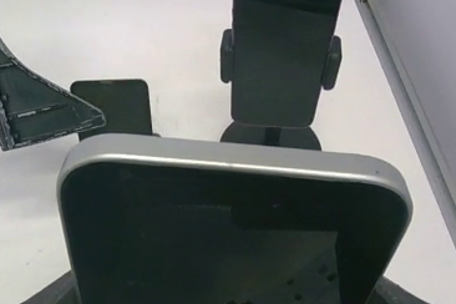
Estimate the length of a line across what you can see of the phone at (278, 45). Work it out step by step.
Physical span ≈ 6.9 cm
Edges: (233, 44), (329, 48)
Span in pixels = √((329 - 233)² + (48 - 44)²) = 96 px
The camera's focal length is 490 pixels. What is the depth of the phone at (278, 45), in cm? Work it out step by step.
Distance = focal length · physical span / span in pixels = 490 · 6.9 / 96 = 35.2 cm
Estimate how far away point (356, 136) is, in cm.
55.1
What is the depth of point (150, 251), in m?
0.11
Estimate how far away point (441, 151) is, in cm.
56.1
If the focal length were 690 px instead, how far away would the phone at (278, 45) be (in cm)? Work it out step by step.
Distance = focal length · physical span / span in pixels = 690 · 6.9 / 96 = 49.6 cm
